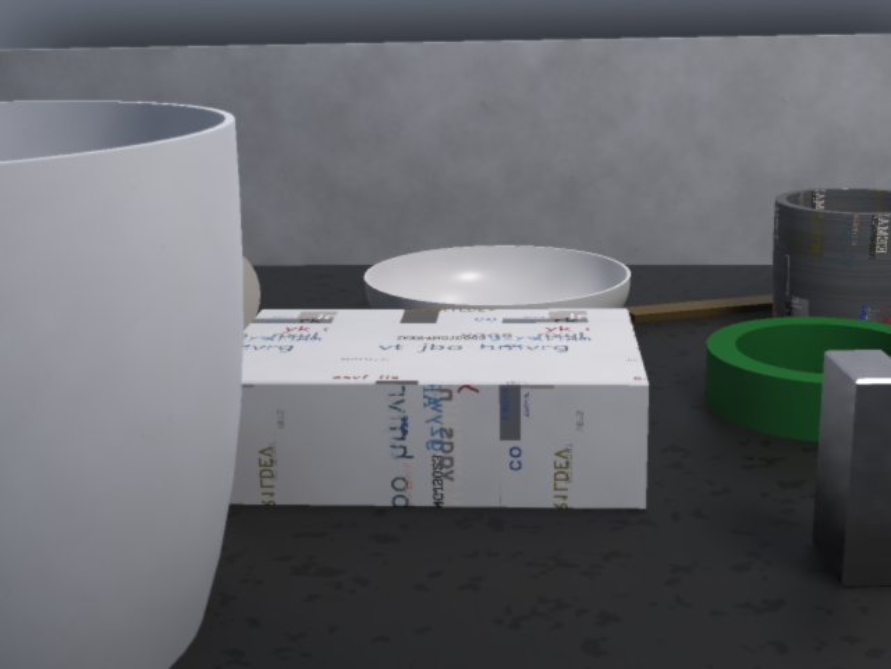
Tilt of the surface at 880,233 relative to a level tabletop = 90°
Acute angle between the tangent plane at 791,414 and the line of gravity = 0°
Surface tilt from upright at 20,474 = 6°
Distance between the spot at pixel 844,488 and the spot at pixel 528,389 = 10.6 centimetres
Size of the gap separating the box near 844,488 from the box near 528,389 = 5.6 centimetres
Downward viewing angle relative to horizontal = 16°
